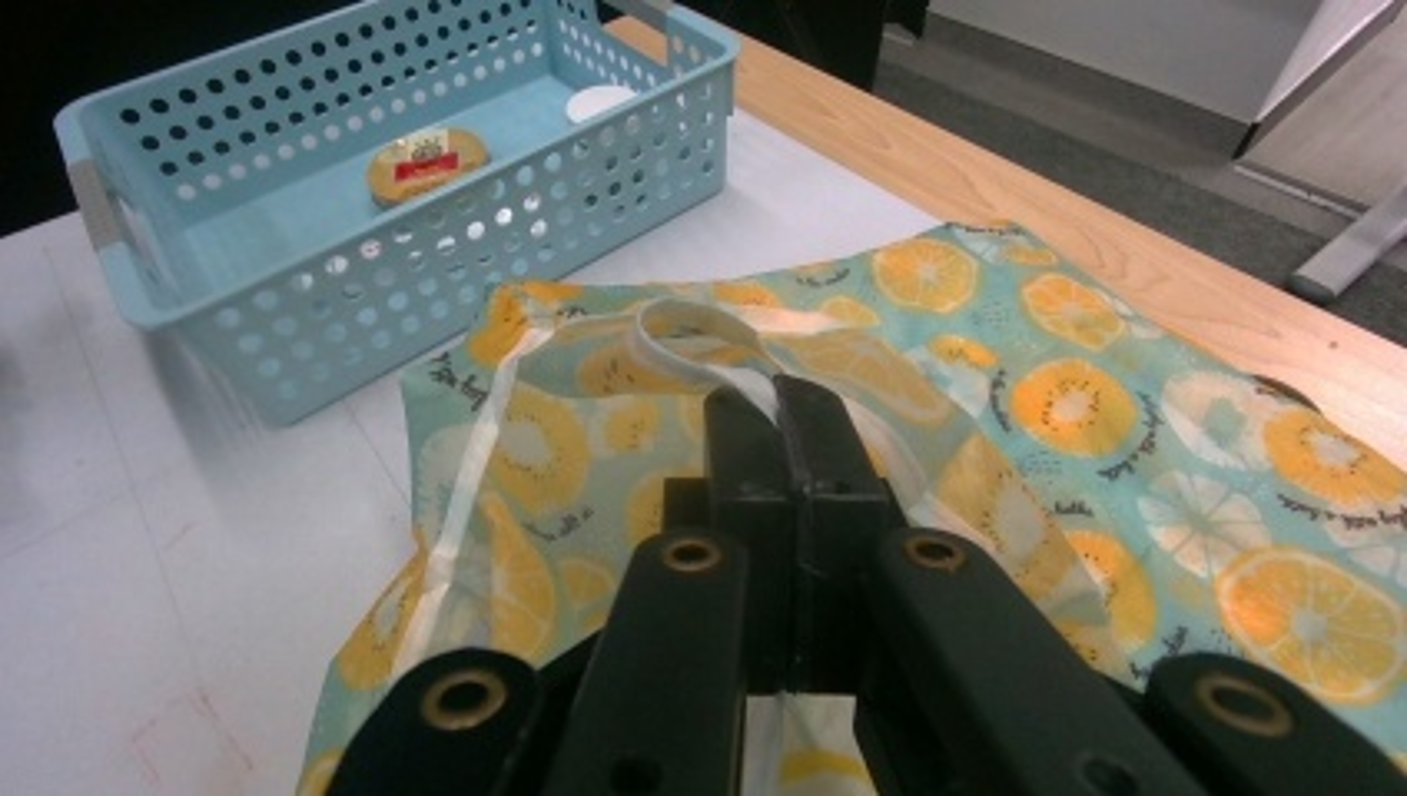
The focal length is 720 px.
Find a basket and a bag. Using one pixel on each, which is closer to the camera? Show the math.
Basket: pixel (310, 286), depth ≈ 29.3 cm
Bag: pixel (1189, 519), depth ≈ 26.6 cm
Depths: 26.6 < 29.3
Answer: bag
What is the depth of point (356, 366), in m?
0.333
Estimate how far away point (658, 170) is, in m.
0.377
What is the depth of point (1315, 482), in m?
0.267
